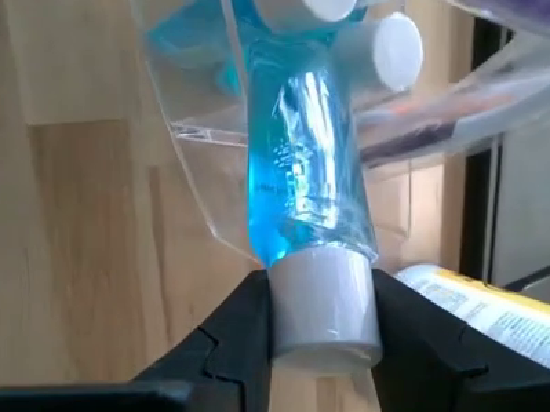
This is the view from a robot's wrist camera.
Operator: The point at x=350, y=46 vs the point at x=146, y=277: is the first one nearer the camera? True or false?
Robot: True.
Operator: Please report the distance between the lens and the blue tube located at x=299, y=168.
Robot: 0.098 meters or so.
Operator: What depth does the camera see the point at x=55, y=123 at?
Robot: That's 0.168 meters.
Operator: what is distance of the point at x=359, y=320 to the camera
Robot: Estimated at 0.083 meters.
